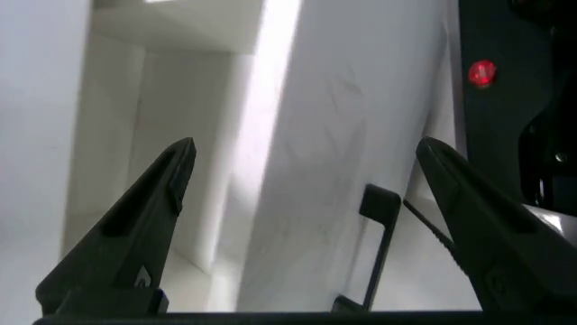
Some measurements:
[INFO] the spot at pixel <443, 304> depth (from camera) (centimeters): 52.6
